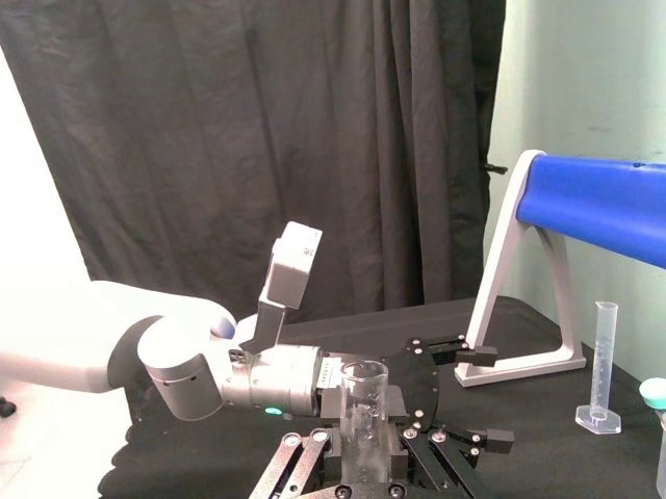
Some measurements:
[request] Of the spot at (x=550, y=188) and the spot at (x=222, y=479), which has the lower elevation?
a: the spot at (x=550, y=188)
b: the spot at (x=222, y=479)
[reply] b
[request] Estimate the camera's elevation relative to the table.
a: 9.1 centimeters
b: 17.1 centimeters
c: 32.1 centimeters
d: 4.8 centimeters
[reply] c
